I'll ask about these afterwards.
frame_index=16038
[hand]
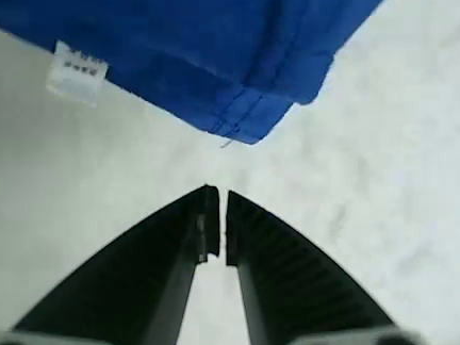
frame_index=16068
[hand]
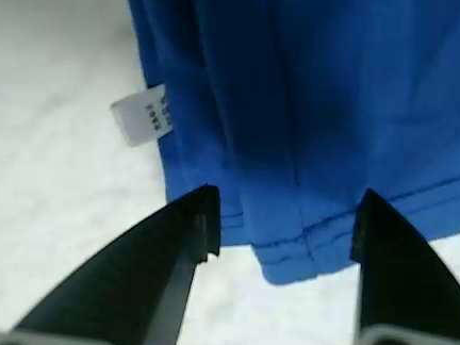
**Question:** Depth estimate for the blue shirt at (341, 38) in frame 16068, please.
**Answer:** 13.6 cm or so.

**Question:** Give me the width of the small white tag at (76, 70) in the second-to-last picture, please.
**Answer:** It measures about 1.6 cm.

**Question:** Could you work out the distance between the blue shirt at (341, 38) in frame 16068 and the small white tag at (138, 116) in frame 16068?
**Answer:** 6.3 cm or so.

